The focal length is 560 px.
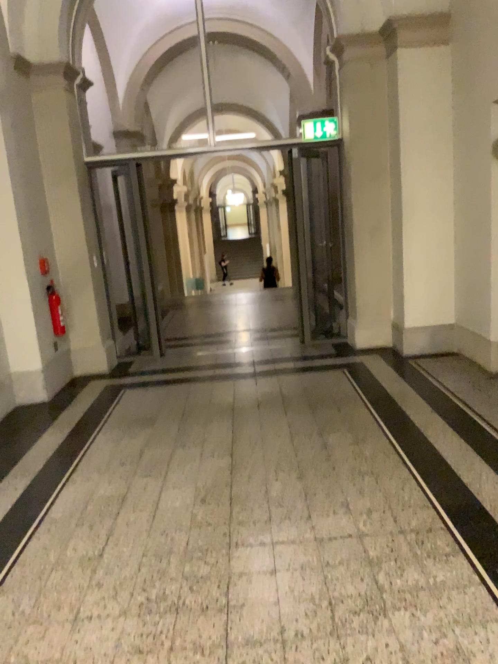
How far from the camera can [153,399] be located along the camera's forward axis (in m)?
4.85

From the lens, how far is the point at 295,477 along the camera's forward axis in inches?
126

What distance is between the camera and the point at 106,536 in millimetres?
2748

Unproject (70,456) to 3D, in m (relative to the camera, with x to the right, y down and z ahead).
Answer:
(-1.21, 0.89, 3.76)

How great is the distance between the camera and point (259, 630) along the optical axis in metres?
2.06

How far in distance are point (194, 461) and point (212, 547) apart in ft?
3.17

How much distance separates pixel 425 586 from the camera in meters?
2.20

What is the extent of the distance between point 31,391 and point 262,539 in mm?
3130

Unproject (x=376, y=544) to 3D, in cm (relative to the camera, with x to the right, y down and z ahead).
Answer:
(57, 99, 249)

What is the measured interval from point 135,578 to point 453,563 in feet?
4.45

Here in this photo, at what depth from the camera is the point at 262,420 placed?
13.6 ft

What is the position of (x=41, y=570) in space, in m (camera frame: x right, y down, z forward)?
(-0.94, 1.11, 2.52)

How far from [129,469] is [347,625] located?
1837mm

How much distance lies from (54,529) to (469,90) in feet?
14.6

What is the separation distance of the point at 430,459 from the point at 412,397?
1.15m

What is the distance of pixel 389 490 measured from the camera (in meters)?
2.95

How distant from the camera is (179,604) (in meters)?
2.23

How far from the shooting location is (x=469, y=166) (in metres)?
4.70
